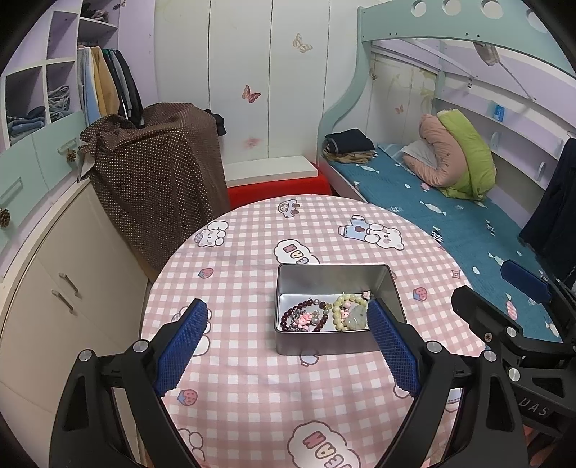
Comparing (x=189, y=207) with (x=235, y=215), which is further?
(x=189, y=207)

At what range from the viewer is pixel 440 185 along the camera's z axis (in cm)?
118.3

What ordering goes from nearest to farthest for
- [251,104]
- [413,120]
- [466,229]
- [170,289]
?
[170,289] < [466,229] < [251,104] < [413,120]

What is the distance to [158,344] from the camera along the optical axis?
71 millimetres

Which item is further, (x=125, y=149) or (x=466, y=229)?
(x=466, y=229)

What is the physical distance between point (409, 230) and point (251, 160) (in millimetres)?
1373

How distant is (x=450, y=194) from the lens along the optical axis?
1167 mm

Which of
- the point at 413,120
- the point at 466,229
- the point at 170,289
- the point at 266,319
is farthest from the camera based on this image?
the point at 413,120

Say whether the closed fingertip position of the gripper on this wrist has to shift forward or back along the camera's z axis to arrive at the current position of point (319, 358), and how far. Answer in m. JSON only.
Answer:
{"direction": "forward", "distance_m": 0.117}

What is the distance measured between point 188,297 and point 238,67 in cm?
144.8

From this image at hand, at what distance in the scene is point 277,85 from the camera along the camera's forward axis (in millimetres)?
1237

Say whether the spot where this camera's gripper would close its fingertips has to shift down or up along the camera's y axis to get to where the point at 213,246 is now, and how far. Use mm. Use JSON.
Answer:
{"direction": "up", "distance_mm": 25}

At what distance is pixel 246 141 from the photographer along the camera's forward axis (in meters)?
1.456

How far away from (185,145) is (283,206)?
481 millimetres

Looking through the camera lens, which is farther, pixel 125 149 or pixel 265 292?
pixel 125 149

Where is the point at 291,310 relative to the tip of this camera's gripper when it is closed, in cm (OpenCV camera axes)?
(0.3, 5.9, 16.3)

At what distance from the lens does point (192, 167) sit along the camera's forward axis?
0.740 m

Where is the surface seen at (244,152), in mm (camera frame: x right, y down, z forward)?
(-323, -646, 1507)

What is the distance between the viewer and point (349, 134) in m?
1.425

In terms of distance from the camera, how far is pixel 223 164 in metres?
1.515

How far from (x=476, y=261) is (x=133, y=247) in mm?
1640

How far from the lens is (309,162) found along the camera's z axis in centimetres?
152.1

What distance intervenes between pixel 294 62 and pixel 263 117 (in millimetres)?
462

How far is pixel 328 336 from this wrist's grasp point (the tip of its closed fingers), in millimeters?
109

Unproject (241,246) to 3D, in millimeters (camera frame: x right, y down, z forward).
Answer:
(-88, 10, 399)

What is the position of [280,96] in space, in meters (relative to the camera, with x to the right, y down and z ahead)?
(-0.059, -0.994, 1.297)
